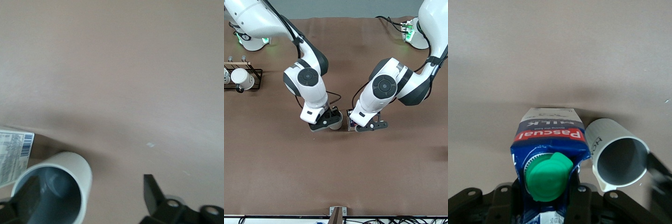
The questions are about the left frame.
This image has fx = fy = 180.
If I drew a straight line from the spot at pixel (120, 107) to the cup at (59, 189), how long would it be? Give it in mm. 154 millimetres
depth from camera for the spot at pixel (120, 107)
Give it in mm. 287 millimetres
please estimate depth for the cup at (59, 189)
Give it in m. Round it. 0.26 metres
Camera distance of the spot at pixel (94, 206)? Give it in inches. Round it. 11 inches
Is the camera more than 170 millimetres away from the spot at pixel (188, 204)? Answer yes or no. yes
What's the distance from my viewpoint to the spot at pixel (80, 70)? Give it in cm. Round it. 29 centimetres
